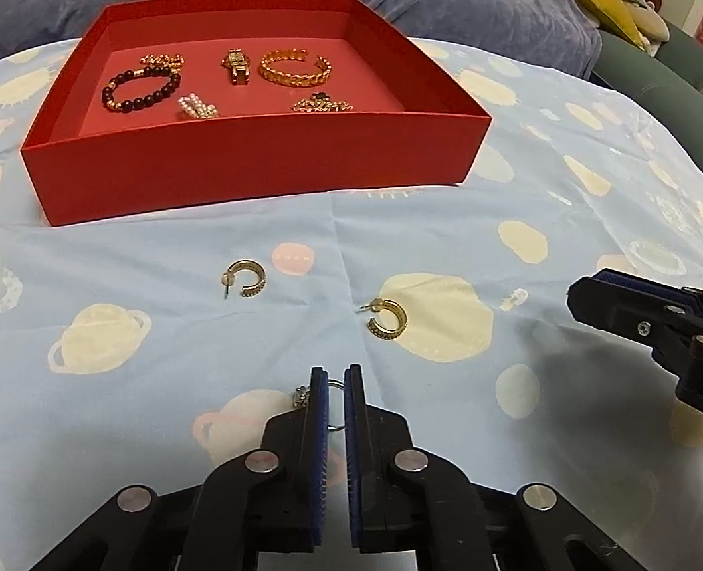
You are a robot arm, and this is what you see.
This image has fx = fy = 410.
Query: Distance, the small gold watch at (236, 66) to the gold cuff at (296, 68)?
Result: approximately 52 mm
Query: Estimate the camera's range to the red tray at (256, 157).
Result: approximately 180 mm
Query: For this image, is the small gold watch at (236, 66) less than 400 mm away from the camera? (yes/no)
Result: yes
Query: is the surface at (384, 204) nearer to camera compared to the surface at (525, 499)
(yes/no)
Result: no
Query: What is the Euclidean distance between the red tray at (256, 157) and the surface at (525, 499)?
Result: approximately 170 mm
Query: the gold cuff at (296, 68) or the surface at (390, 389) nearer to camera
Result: the surface at (390, 389)
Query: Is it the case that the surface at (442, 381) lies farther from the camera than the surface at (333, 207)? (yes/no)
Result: no
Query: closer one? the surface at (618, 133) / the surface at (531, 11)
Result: the surface at (618, 133)
